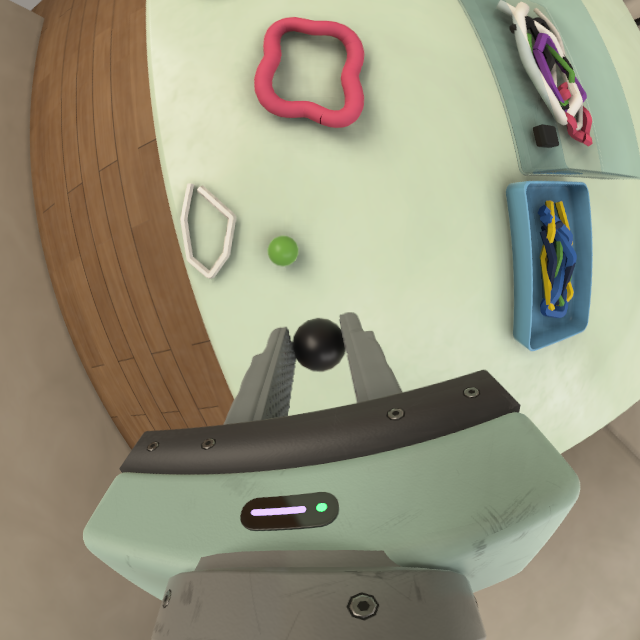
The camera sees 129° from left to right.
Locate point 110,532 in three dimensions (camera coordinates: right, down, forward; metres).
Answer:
(-0.047, 0.048, 0.038)

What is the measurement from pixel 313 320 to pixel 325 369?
32mm

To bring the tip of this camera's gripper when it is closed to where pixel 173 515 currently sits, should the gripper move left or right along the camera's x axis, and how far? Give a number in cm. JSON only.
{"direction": "left", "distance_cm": 2.9}

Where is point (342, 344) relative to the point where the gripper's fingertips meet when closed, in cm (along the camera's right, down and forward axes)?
(1.6, 0.4, -0.9)

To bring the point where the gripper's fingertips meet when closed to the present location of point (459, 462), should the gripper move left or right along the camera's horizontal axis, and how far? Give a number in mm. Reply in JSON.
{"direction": "right", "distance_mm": 29}

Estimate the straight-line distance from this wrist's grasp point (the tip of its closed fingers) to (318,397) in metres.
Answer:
0.238

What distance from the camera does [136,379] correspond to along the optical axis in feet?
3.997

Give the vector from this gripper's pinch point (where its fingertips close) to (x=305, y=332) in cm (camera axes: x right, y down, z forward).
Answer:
(-0.7, -0.4, -1.2)

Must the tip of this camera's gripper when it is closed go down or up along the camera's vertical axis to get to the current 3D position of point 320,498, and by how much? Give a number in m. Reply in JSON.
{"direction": "down", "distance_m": 0.022}

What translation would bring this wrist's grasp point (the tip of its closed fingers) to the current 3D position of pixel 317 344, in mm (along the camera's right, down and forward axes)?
(0, 3, -17)

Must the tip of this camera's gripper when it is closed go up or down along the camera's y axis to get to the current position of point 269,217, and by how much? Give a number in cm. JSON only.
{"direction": "up", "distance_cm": 13.3}

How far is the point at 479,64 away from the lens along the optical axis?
9.40 inches

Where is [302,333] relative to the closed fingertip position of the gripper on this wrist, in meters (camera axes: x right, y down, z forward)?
(-0.009, -0.003, -0.011)

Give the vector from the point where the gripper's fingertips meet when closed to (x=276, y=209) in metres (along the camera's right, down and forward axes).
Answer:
(-0.049, -0.142, 0.130)

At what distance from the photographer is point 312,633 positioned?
0.018 metres

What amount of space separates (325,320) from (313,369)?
3.2cm

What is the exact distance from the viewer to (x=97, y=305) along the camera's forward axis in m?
1.086

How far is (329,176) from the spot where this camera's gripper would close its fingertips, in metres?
0.215

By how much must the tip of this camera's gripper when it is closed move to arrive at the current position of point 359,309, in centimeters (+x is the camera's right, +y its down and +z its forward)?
(5.2, -2.4, 17.3)

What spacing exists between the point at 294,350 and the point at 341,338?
31 mm
